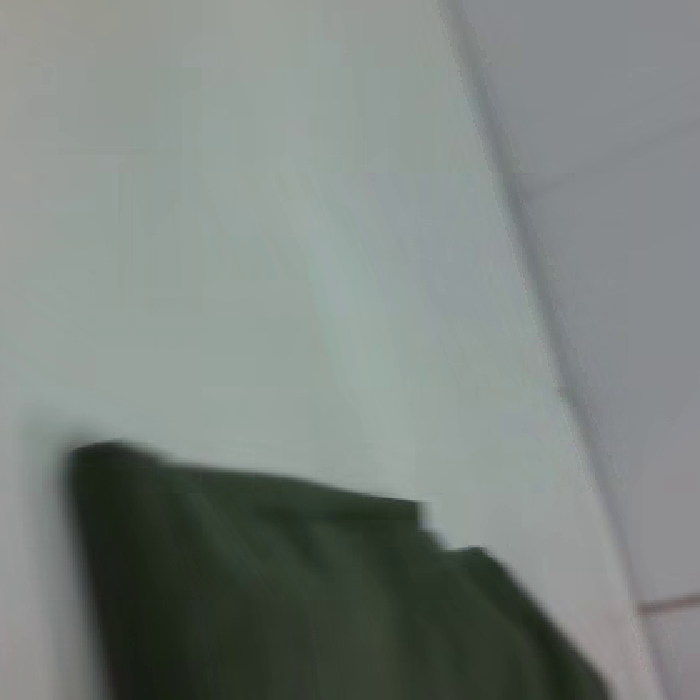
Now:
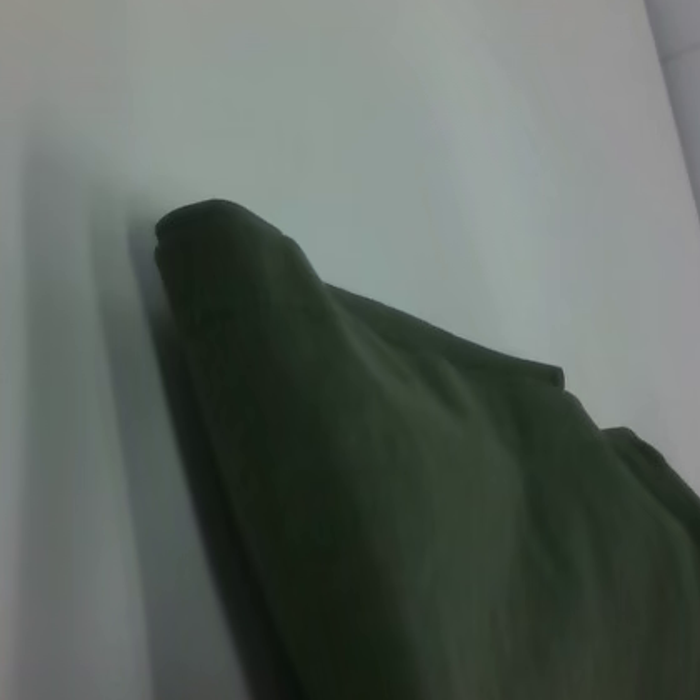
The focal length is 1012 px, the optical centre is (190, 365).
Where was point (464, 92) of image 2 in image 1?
[335, 268]
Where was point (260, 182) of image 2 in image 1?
[168, 375]
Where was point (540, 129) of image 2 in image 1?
[403, 288]
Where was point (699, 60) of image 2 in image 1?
[547, 205]
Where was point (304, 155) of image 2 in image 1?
[203, 347]
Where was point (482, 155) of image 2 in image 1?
[352, 321]
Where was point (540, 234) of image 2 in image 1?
[404, 381]
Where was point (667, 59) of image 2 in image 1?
[520, 202]
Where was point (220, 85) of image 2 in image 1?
[135, 301]
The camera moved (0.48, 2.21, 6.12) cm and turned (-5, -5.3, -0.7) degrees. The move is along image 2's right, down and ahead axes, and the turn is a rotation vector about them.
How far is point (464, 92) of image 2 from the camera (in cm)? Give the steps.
In image 1: (335, 268)
Lens distortion: small
Corrected for the turn = (335, 268) rotated by (5, 5.3, 0.7) degrees = (436, 178)
Disparity in y = 178 − 92 = 86 px
Pixels from centre = 178 − 365 = -187 px
Depth = (focal length × move down − pixels from centre × move ahead) / disparity = (1012 × 2.21 − (-187) × 6.12) / 86 = (2236.52 − (-1144.44)) / 86 = 3380.96 / 86 = 39.3 cm
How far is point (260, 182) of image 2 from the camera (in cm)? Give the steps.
In image 1: (168, 375)
Lens distortion: small
Corrected for the turn = (168, 375) rotated by (5, 5.3, 0.7) degrees = (262, 287)
Disparity in y = 287 − 182 = 105 px
Pixels from centre = 287 − 365 = -78 px
Depth = (focal length × move down − pixels from centre × move ahead) / disparity = (1012 × 2.21 − (-78) × 6.12) / 105 = (2236.52 − (-477.36)) / 105 = 2713.88 / 105 = 25.8 cm
